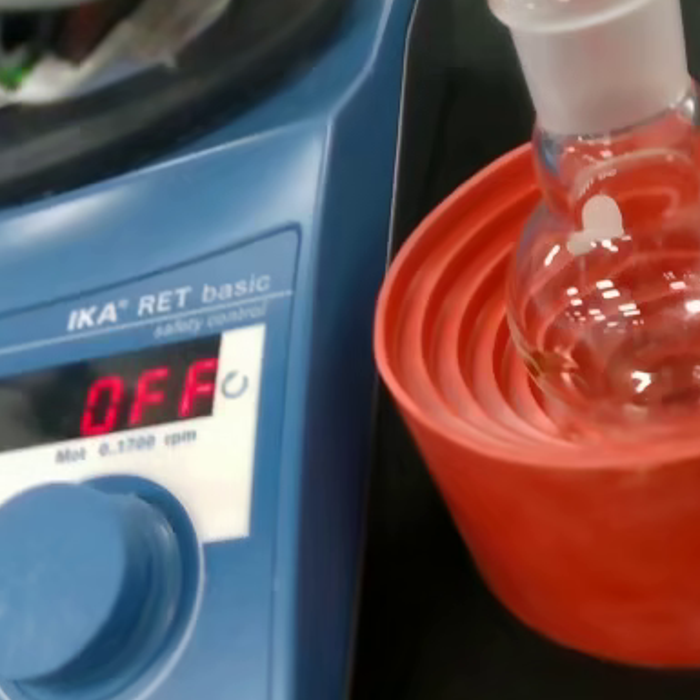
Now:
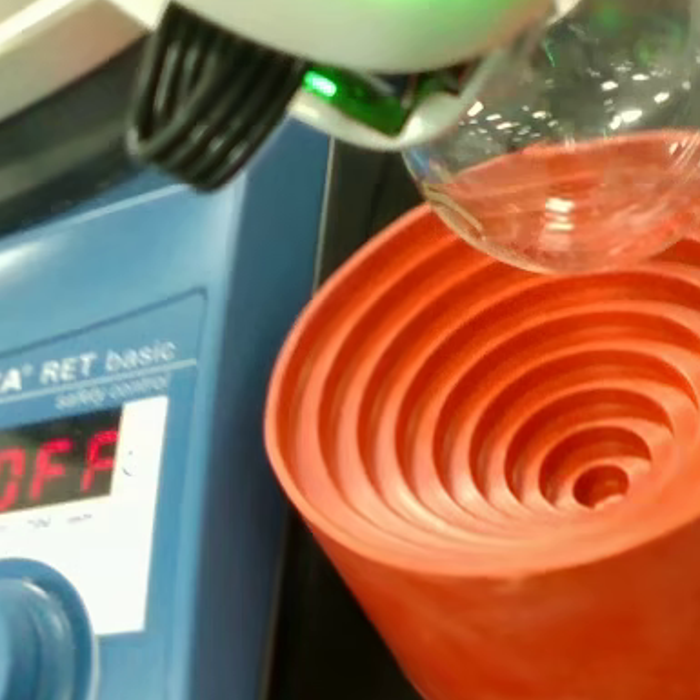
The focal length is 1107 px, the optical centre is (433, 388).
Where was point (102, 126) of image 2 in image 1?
[188, 81]
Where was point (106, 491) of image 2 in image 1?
[207, 413]
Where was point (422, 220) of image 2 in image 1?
[509, 164]
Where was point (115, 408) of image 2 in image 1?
[213, 336]
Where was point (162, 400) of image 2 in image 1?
[260, 328]
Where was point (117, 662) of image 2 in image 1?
[224, 566]
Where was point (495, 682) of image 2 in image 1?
[603, 589]
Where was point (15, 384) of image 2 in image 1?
[111, 317]
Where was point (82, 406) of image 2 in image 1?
[179, 335]
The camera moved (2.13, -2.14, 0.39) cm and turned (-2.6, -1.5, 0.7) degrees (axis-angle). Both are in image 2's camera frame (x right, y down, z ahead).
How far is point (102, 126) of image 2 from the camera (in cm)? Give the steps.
In image 1: (188, 81)
Lens distortion: small
Corrected for the turn = (188, 81) rotated by (2.6, 1.5, -0.7) degrees = (211, 31)
Disparity in x = 211 - 102 = 109 px
Pixels from centre = 211 - 433 = -222 px
Depth = (focal length × move right - pixels from centre × move ahead) / disparity = (1107 × 2.13 - (-222) × 0.39) / 109 = (2357.91 - (-86.58)) / 109 = 2444.49 / 109 = 22.4 cm
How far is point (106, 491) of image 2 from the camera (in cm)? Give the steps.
In image 1: (207, 413)
Lens distortion: small
Corrected for the turn = (207, 413) rotated by (2.6, 1.5, -0.7) degrees = (237, 365)
Disparity in x = 237 - 106 = 131 px
Pixels from centre = 237 - 433 = -196 px
Depth = (focal length × move right - pixels from centre × move ahead) / disparity = (1107 × 2.13 - (-196) × 0.39) / 131 = (2357.91 - (-76.44)) / 131 = 2434.35 / 131 = 18.6 cm
